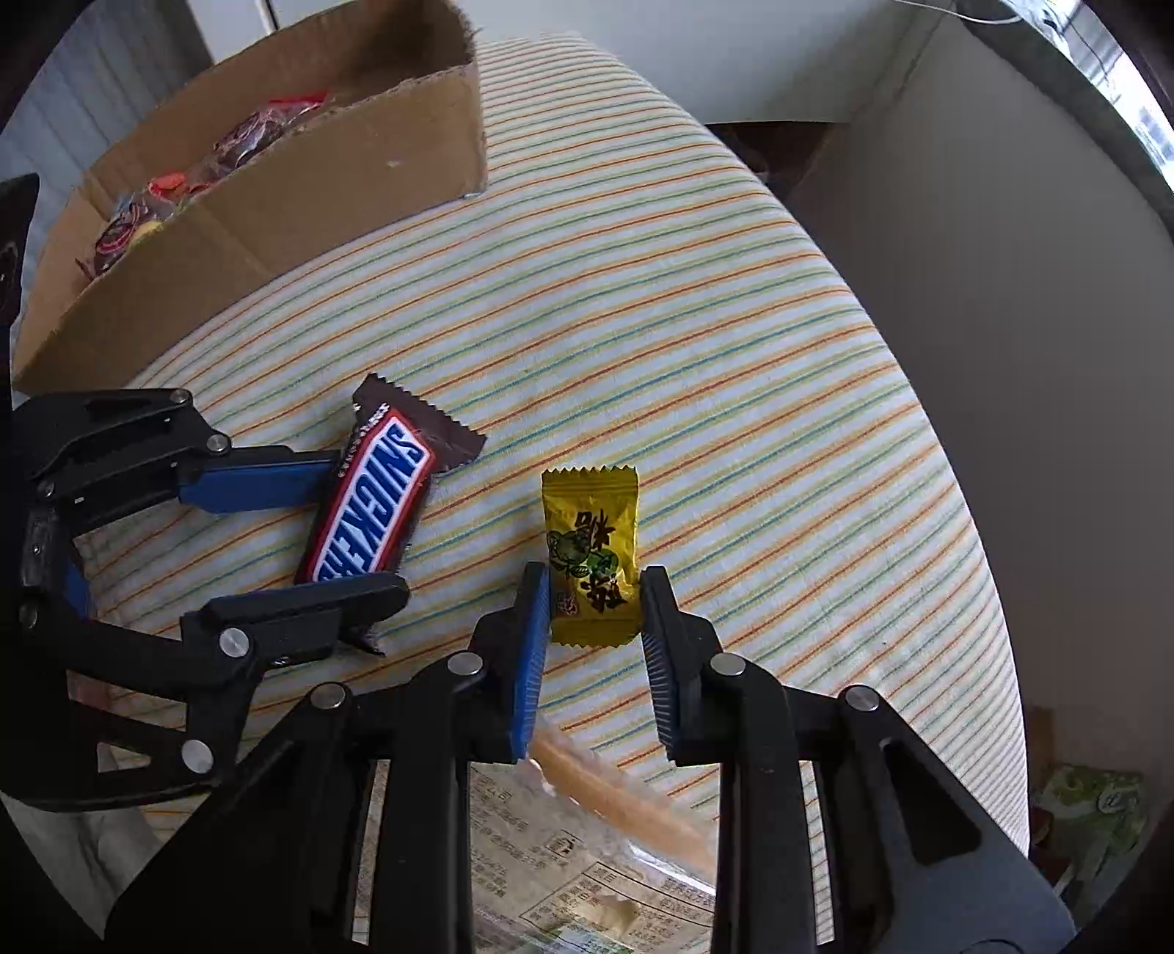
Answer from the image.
Query: Between the box located at (330, 183) and the image centre, which has the smaller pixel x-coordinate, the object or the centre?
Result: the object
Query: To hide the part of the box located at (330, 183), which half of the photo should you cover, the left or right?
Result: left
